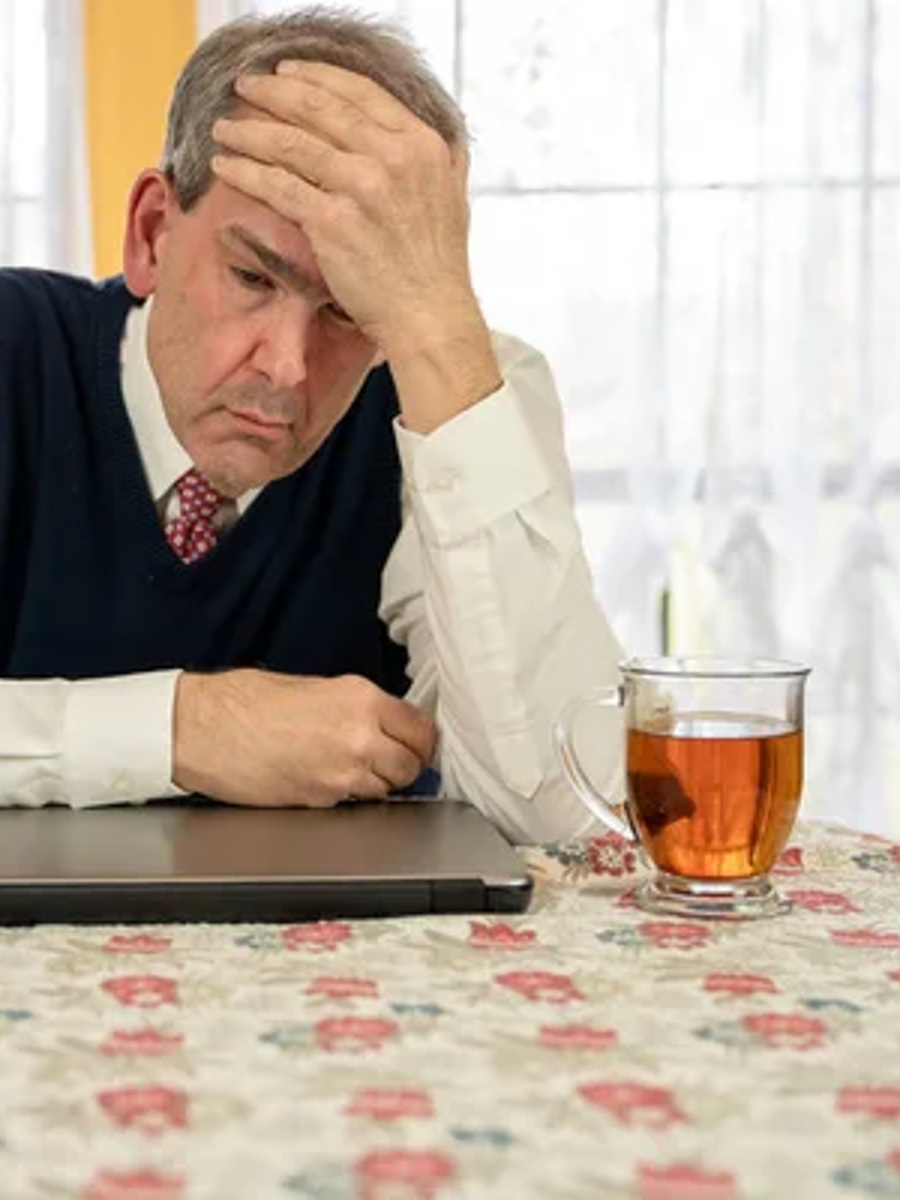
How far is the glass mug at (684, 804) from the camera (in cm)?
105.2
